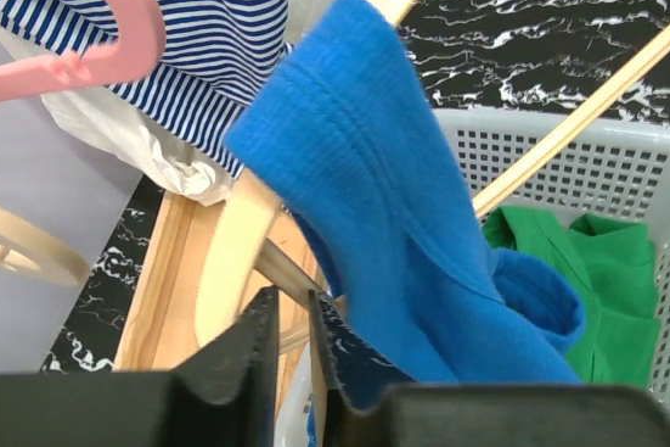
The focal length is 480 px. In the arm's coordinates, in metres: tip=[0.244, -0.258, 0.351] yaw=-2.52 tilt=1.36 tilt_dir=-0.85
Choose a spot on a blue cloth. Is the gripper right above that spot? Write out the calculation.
Blue cloth: pixel (342, 133)
Going straight down, the gripper lands at: (298, 302)
Error right in the image ≈ 0.034 m
Error up in the image ≈ 0.014 m
Image right, in the arm's axes = (cos(yaw), sin(yaw)) = (cos(-2.52), sin(-2.52)) = (-0.813, -0.582)
Image up, in the arm's axes = (-sin(yaw), cos(yaw)) = (0.582, -0.813)
Move = error right · image right + error up · image up = 0.034 · (-0.813, -0.582) + 0.014 · (0.582, -0.813) = (-0.019, -0.031) m
New position = tip + move = (0.244, -0.258) + (-0.019, -0.031) = (0.225, -0.289) m
Length of the move = √((-0.019)² + (-0.031)²) = 0.036 m
Lined up (within 0.02 m)? 0.036 ≥ 0.02, so no
